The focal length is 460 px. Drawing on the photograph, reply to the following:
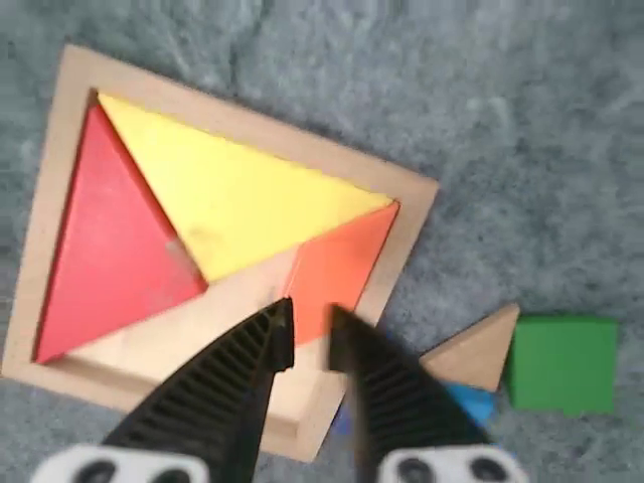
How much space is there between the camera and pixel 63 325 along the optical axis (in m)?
0.164

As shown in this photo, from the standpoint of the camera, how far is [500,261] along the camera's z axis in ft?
0.543

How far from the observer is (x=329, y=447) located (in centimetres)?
19.3

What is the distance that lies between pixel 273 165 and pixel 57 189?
0.071 meters

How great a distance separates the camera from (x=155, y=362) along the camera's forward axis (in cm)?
17.6

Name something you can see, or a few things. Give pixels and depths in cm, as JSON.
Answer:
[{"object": "large red triangle", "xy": [101, 242], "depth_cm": 15.4}, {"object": "green square", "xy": [561, 362], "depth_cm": 16.8}, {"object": "smaller orange triangle", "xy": [336, 267], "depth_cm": 15.8}, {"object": "wood-coloured triangle", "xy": [479, 351], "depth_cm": 17.0}, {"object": "large yellow triangle", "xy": [232, 207], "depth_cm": 15.1}]

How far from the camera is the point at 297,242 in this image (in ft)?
0.508

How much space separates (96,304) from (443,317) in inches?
4.95

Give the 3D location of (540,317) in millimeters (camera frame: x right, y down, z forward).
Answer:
(82, 30, 168)

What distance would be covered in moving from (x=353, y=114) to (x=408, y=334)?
0.085 metres

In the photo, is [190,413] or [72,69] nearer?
[190,413]

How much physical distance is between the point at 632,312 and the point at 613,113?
0.248 feet

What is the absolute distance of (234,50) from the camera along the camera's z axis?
14.4 centimetres

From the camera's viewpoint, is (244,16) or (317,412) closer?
(244,16)

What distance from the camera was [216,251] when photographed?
156 mm

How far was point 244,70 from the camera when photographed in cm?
14.6

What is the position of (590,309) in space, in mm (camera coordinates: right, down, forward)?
(102, 27, 172)

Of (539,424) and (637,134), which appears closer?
(637,134)
